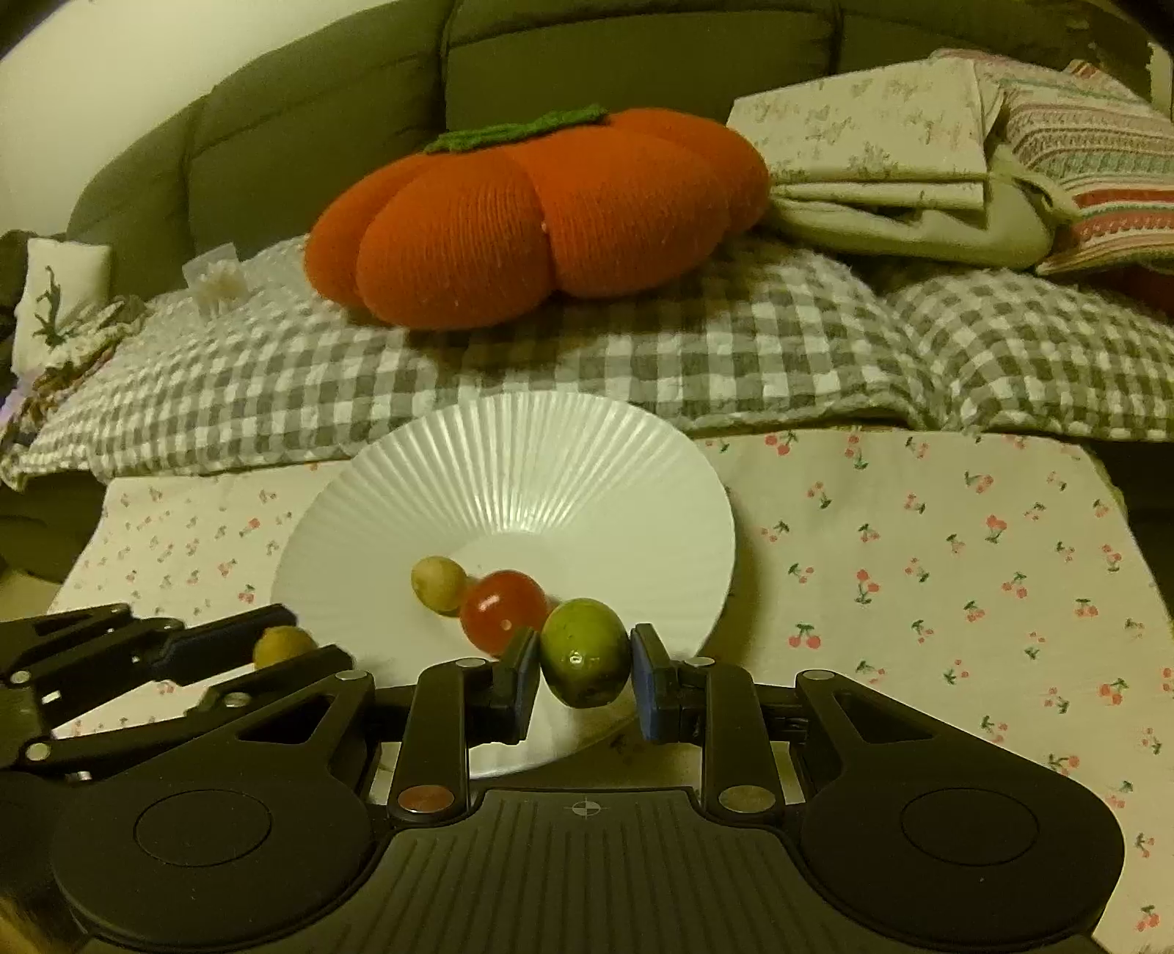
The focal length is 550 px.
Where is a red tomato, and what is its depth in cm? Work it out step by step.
Pixel: (507, 601)
Endpoints: (465, 633), (538, 586)
Apparent span = sqrt((538 - 465)**2 + (633 - 586)**2) = 87 px
True span ~ 3.6 cm
Distance from the camera = focal length * true span / apparent span = 550 * 3.6 / 87 = 22.8 cm
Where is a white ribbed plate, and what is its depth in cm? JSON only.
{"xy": [588, 494], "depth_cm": 27.0}
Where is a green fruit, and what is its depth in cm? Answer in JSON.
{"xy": [585, 650], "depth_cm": 12.7}
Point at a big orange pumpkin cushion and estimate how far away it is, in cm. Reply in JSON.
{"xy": [621, 203], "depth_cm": 26.9}
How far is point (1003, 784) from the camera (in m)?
0.049
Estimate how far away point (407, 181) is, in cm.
31.5
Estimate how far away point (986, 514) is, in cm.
22.9
